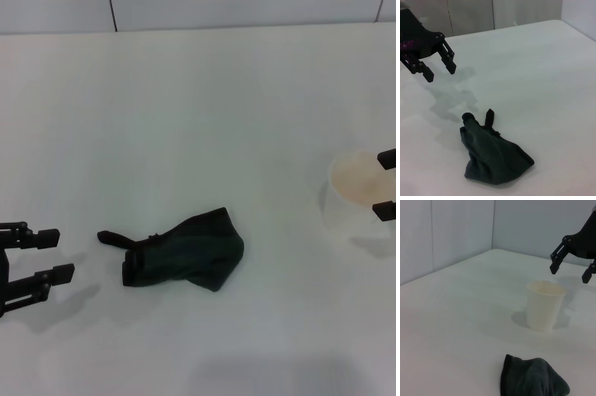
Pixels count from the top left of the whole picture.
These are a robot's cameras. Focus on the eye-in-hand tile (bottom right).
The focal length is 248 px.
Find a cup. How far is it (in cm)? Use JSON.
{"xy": [543, 306], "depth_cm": 44.4}
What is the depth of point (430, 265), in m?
0.694
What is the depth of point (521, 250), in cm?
99.7
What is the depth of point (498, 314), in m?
0.515
